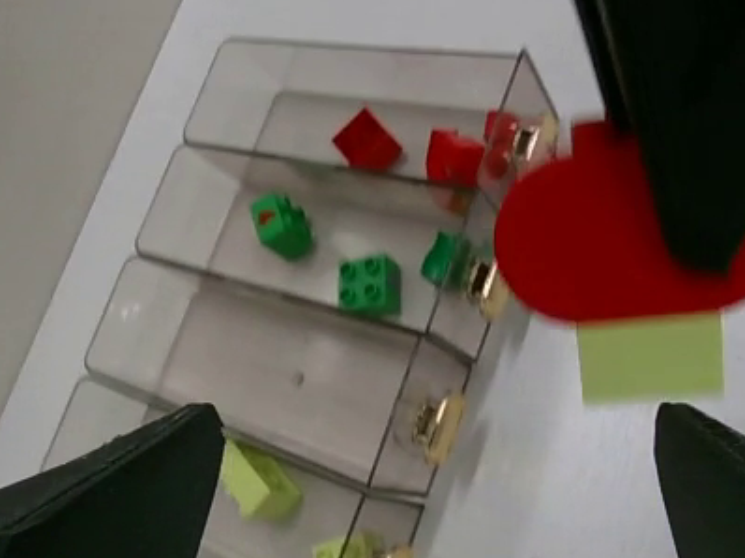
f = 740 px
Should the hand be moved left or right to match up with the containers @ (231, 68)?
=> left
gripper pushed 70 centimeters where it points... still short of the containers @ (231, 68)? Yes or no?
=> no
